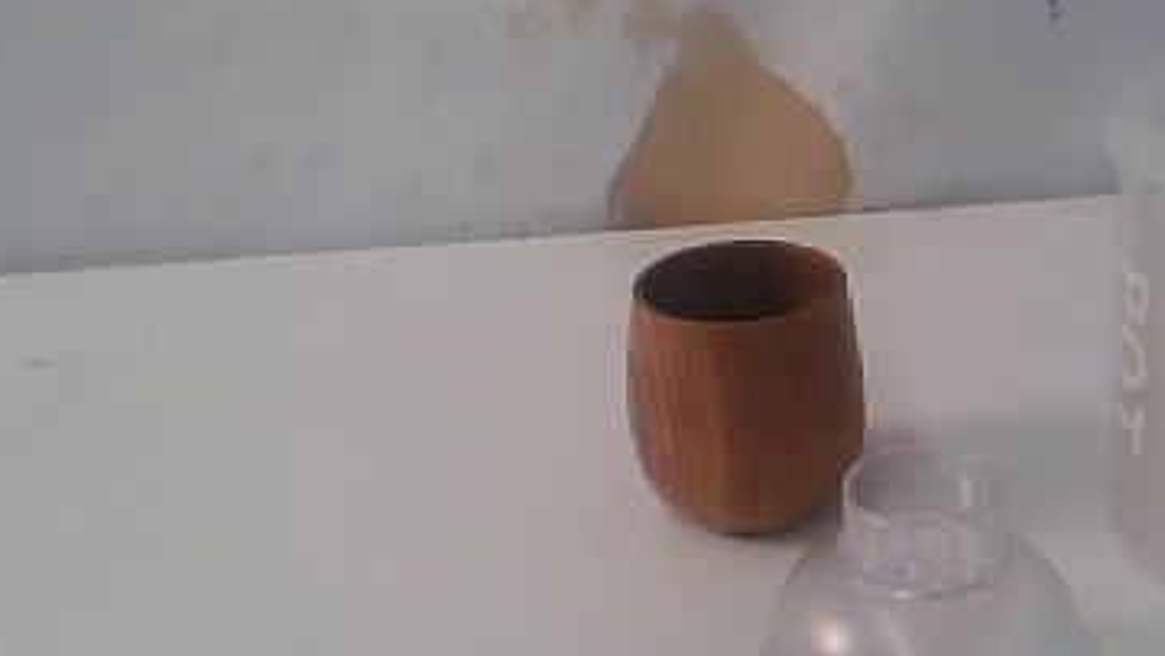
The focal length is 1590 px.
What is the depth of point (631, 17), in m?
0.67
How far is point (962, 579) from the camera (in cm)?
34.5
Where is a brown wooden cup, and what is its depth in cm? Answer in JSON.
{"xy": [748, 417], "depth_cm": 47.3}
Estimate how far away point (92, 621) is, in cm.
46.4
